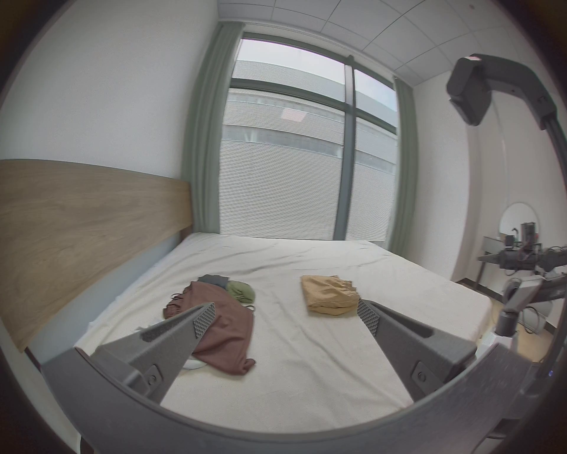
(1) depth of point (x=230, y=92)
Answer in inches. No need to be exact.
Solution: I'd estimate 50 in.
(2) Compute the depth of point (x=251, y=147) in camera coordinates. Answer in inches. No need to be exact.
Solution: Around 57 in.
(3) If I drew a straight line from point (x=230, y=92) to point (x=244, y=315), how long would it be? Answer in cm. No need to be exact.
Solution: They're about 198 cm apart.
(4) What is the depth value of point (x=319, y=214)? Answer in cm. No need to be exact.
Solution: Approximately 175 cm.
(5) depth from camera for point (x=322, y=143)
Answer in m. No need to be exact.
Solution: I'd say 1.61 m.
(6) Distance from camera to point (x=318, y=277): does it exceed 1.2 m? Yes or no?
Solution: No.
